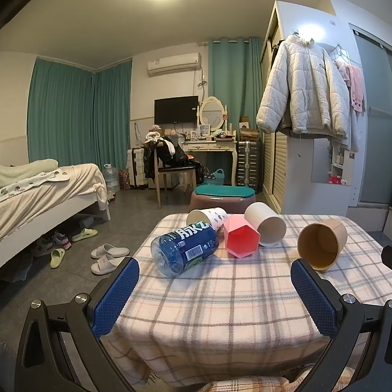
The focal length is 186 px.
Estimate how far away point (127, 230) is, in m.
1.519
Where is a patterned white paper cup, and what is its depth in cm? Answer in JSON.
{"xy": [208, 218], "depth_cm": 37.9}
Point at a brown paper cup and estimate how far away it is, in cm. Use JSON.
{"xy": [322, 248], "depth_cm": 34.7}
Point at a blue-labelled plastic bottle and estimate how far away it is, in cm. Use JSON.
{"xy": [184, 248], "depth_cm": 28.5}
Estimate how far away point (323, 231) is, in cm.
34.0
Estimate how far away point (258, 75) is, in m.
2.271
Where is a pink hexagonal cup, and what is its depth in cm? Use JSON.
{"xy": [241, 240], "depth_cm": 33.7}
